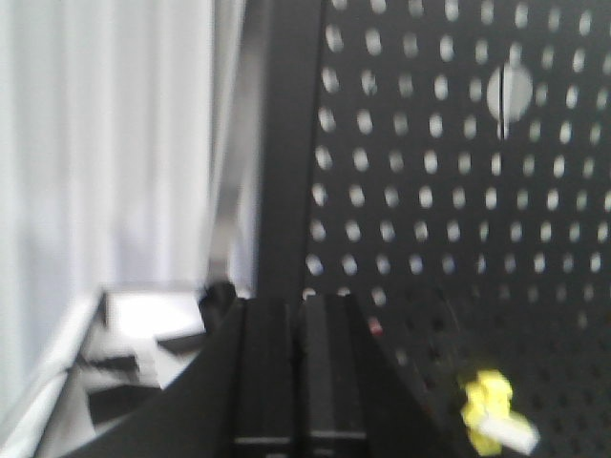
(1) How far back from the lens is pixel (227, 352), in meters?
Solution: It's roughly 0.086 m from the lens.
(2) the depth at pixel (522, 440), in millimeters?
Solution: Somewhere near 229 mm.
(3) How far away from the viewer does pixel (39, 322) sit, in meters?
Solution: Roughly 0.900 m.
